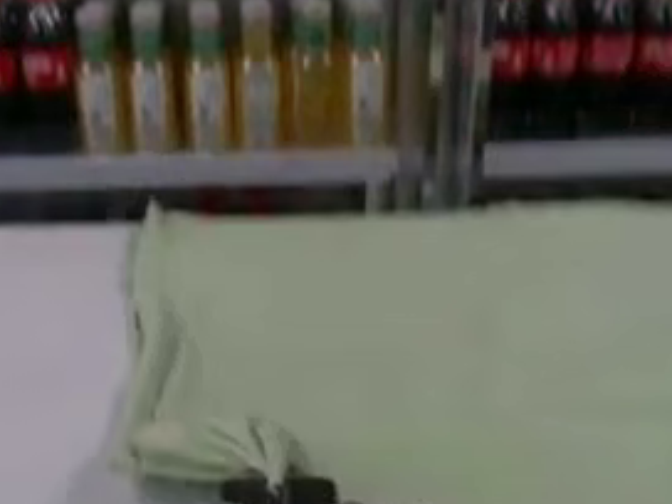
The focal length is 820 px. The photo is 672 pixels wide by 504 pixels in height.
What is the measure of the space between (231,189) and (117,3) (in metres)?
0.331

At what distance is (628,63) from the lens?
1.180 metres

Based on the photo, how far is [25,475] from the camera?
0.990 feet

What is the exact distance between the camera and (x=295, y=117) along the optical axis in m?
1.131

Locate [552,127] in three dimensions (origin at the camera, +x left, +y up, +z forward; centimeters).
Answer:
(-29.4, 17.1, 119.1)

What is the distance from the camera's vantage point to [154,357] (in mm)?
387

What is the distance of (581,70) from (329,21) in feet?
1.160

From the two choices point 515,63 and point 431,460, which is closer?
point 431,460

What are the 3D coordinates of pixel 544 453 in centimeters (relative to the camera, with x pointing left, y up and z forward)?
(-8.2, -8.1, 33.8)

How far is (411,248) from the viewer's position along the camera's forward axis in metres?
0.550

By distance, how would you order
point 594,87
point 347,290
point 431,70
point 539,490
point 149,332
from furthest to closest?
point 594,87 > point 431,70 > point 347,290 > point 149,332 > point 539,490

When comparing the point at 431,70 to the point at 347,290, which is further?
the point at 431,70

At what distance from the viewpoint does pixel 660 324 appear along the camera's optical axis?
45.9 cm

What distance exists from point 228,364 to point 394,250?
0.180 m

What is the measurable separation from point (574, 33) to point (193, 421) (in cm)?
96.4

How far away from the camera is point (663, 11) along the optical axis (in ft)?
3.821

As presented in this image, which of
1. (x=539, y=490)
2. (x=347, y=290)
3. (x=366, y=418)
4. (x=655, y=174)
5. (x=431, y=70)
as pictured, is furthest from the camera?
(x=655, y=174)

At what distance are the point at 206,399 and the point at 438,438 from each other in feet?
0.342

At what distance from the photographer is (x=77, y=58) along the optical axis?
3.509 feet

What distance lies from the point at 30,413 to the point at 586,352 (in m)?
0.271

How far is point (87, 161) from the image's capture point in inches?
42.21

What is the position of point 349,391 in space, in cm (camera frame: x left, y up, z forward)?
(-0.5, -6.5, 38.1)
